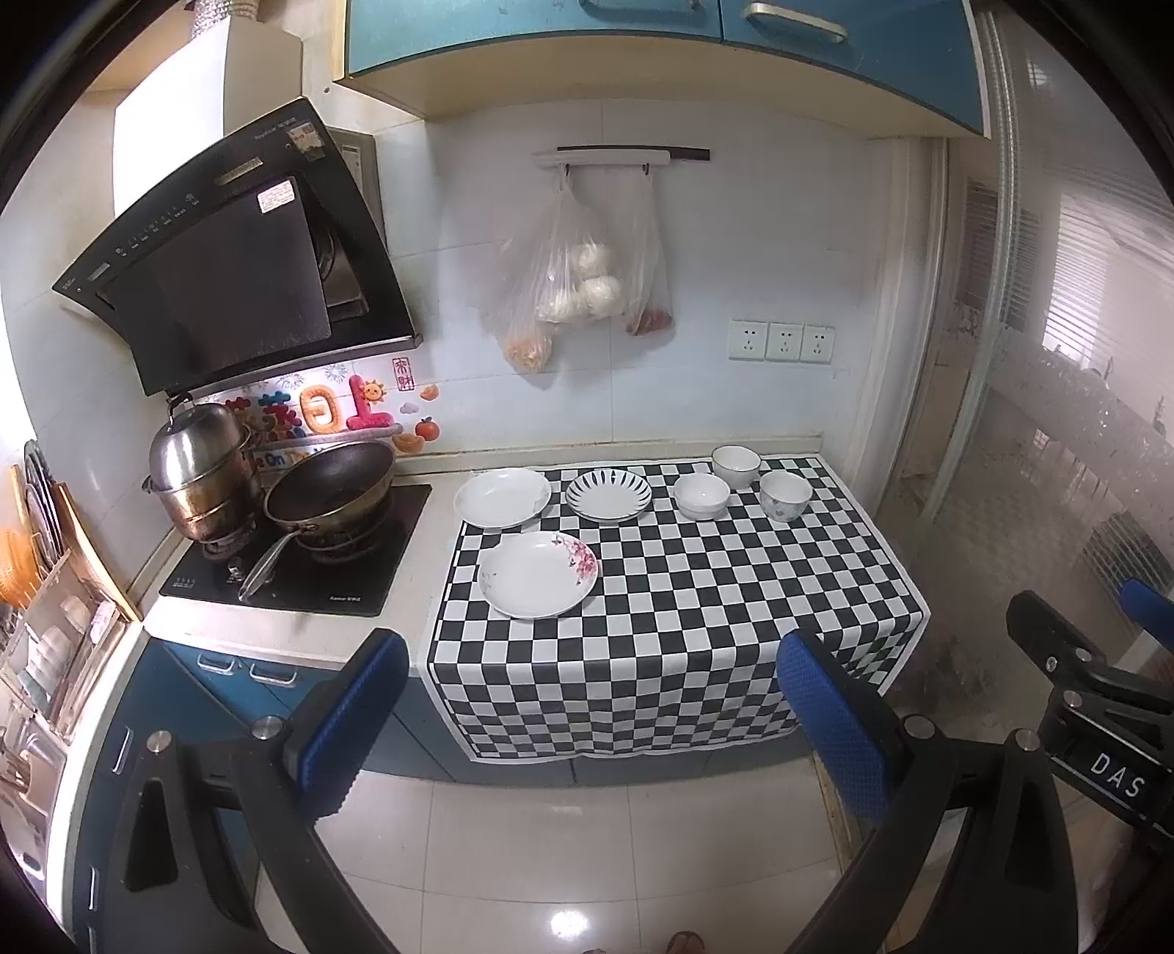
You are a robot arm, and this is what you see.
In a right-to-left scan of the image, is the patterned bowl at pixel [786, 494] met before or after the midpoint?
Before

If someone accidentally deleted half the image and the wok vanished, which half went, left or right?
Left

